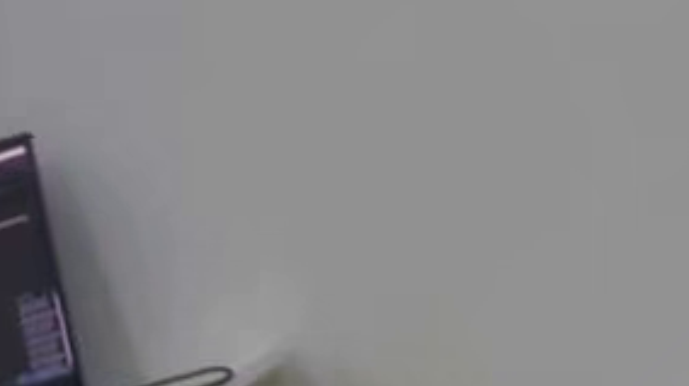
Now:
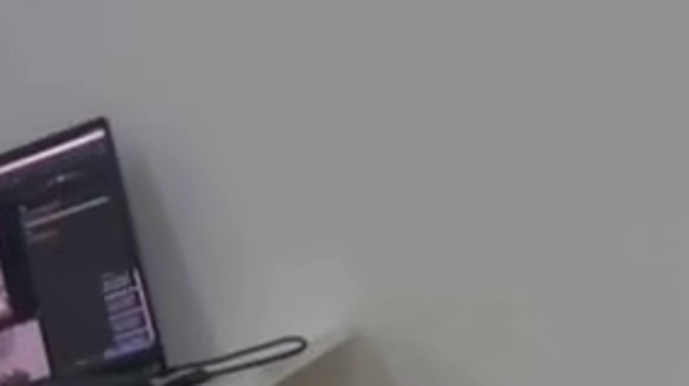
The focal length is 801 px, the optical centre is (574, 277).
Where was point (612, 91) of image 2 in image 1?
[553, 121]
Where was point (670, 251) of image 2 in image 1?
[609, 283]
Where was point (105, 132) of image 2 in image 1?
[27, 148]
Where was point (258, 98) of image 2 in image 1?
[190, 118]
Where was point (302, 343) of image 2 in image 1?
[227, 373]
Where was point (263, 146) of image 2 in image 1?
[194, 168]
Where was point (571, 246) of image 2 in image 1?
[510, 276]
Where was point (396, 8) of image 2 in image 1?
[336, 32]
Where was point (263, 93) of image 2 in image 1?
[196, 113]
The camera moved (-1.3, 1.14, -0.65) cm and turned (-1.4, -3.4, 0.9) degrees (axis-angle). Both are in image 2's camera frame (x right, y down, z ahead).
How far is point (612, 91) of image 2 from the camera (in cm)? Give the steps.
In image 1: (553, 121)
Lens distortion: small
Corrected for the turn = (553, 121) rotated by (1.4, 3.4, -0.9) degrees = (598, 101)
Shift in x = 598 - 612 = -14 px
Pixels from centre = 598 - 574 = 24 px
Depth = (focal length × move right - pixels from centre × move ahead) / shift = (801 × (-1.3) - 24 × (-0.65)) / (-14) = (-1041.3 - (-15.6)) / (-14) = -1025.7 / (-14) = 73.3 cm
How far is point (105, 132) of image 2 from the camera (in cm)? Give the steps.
In image 1: (27, 148)
Lens distortion: too large to triangulate
Estimated depth ≈ 79.4 cm
